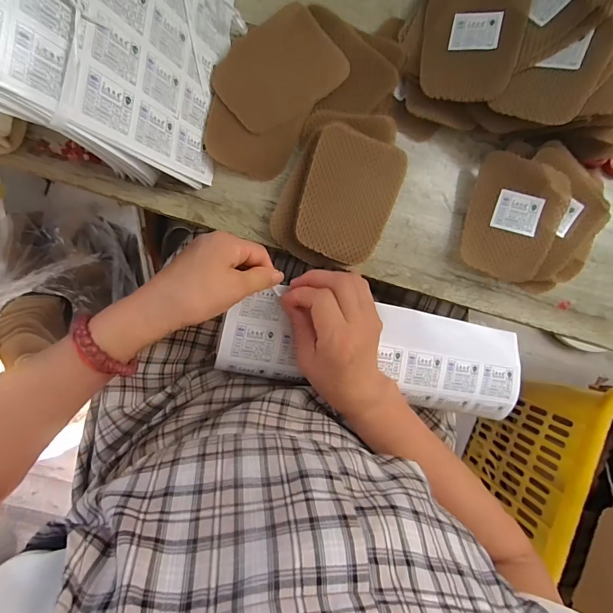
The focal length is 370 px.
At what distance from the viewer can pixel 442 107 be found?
384mm

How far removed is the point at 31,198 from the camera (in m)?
0.766

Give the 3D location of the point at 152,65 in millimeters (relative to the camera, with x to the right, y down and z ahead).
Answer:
(-129, -202, 290)

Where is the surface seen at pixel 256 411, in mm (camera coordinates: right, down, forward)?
(-44, 90, 328)

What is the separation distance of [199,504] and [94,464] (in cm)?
25.4

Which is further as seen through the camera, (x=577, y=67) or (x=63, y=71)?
(x=577, y=67)

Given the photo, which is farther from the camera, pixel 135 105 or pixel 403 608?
pixel 135 105

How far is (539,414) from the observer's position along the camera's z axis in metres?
0.792

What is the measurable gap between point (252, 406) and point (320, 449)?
3.27 inches

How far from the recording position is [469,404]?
422 millimetres

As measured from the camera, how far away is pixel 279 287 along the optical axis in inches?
13.10

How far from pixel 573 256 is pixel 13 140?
0.583 meters

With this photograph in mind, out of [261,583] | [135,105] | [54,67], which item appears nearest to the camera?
[261,583]

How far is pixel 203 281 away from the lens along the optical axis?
26.6cm

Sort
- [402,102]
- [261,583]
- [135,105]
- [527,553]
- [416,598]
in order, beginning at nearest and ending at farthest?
1. [261,583]
2. [416,598]
3. [135,105]
4. [527,553]
5. [402,102]

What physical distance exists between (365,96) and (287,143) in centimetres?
9.7

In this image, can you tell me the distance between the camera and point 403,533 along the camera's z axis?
0.223 m

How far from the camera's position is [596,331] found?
0.457 m

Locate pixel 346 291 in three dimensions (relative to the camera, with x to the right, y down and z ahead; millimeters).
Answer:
(32, -14, 299)

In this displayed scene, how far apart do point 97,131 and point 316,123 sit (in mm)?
211

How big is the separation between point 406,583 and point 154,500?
0.467ft

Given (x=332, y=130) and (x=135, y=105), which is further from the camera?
(x=332, y=130)

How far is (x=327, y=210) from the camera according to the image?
0.367 metres
